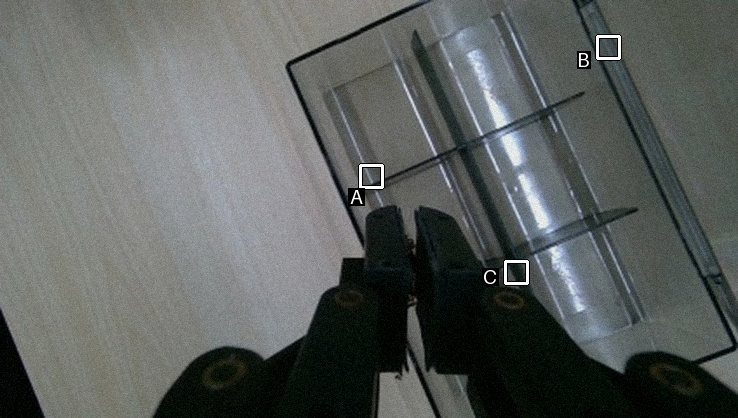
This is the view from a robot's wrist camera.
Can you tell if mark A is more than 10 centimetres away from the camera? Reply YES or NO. YES
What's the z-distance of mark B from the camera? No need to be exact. around 18 centimetres
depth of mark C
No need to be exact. around 20 centimetres
